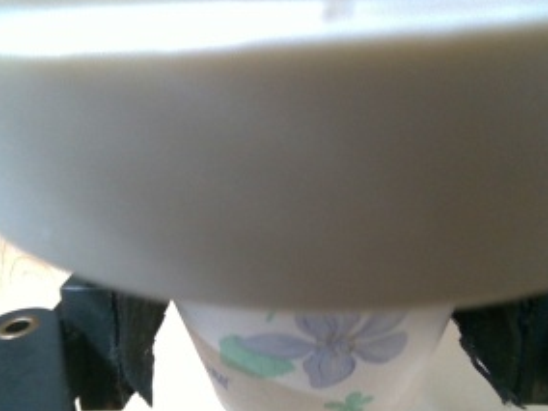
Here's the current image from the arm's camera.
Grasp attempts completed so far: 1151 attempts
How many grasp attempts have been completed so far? 1151 grasp attempts have been completed so far.
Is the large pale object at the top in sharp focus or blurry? The large pale object is blurry.
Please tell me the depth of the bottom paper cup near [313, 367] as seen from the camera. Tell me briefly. It's 69 millimeters away.
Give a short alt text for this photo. Close-up of a pale rounded object between black gripper fingers
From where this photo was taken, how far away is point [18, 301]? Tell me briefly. Roughly 266 millimeters.
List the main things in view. Smooth pale rounded object, flower-patterned cup-like item, black gripper parts
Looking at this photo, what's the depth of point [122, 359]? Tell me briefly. 70 millimeters from the camera.
